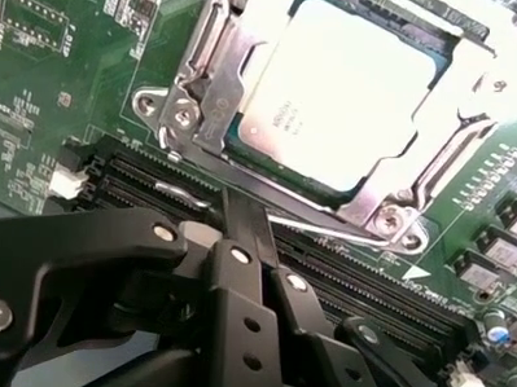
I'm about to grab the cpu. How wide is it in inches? 1.7 inches
